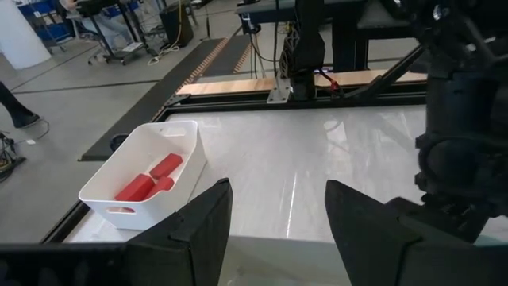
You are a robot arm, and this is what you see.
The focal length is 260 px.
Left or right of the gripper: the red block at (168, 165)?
left

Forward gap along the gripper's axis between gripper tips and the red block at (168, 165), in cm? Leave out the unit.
36

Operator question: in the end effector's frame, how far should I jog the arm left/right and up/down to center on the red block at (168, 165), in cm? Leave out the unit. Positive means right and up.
[-18, -15]

